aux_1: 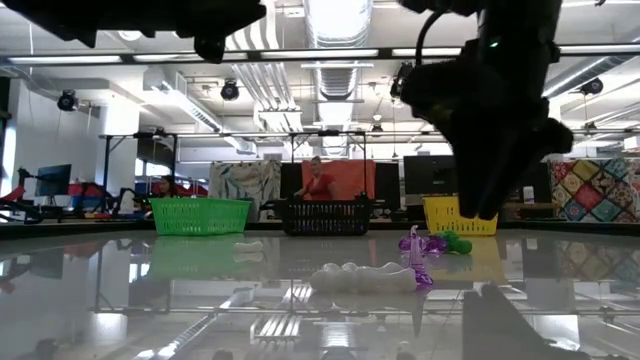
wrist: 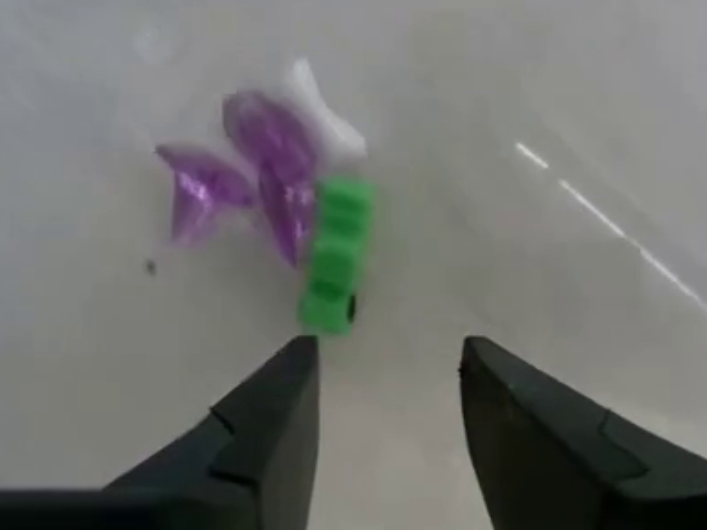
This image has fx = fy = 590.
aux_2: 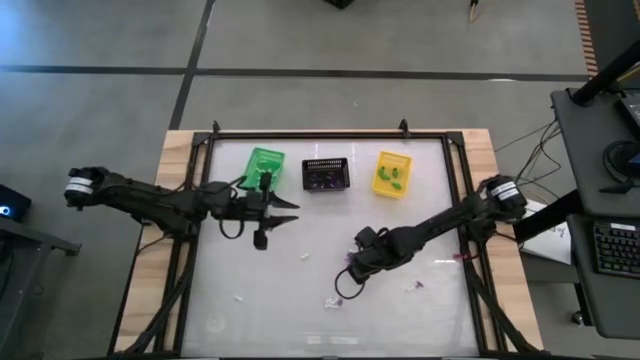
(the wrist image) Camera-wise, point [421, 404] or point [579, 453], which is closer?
point [579, 453]
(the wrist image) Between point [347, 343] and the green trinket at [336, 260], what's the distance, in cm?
roughly 2.5 cm
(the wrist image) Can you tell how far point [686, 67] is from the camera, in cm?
roughly 12.7 cm
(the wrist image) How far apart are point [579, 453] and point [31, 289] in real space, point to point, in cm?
roughly 13.3 cm
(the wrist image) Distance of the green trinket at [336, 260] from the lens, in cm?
roughly 12.6 cm
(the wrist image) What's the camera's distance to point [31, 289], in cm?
roughly 14.5 cm
